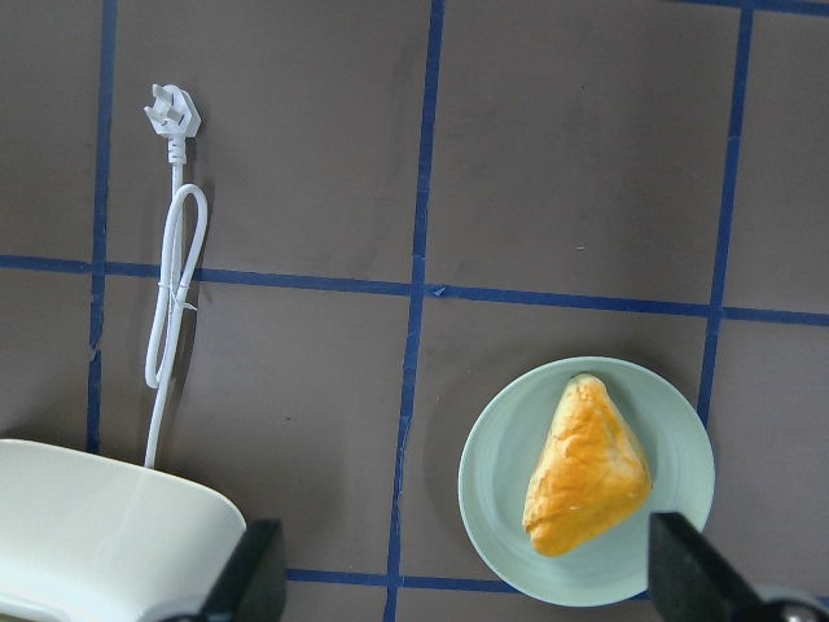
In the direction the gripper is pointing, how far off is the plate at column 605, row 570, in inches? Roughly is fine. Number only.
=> 12
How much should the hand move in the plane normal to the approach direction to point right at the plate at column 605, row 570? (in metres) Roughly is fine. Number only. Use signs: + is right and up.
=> 0.14, -0.18
